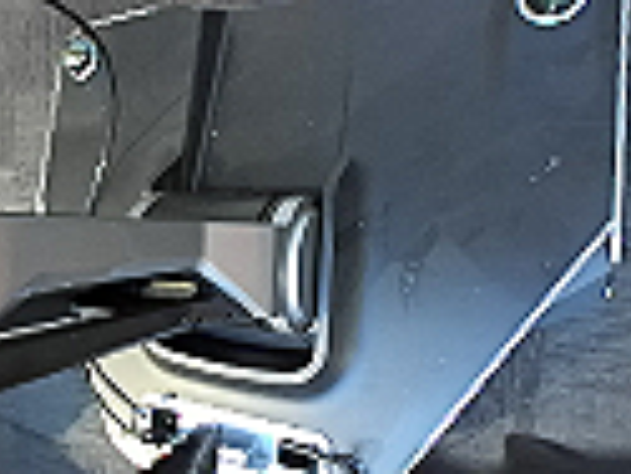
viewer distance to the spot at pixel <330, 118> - 48cm.
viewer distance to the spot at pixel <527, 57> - 39cm.
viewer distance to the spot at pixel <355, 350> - 42cm.
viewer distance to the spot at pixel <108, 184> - 54cm.
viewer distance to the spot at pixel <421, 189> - 41cm.
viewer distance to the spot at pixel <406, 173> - 42cm.
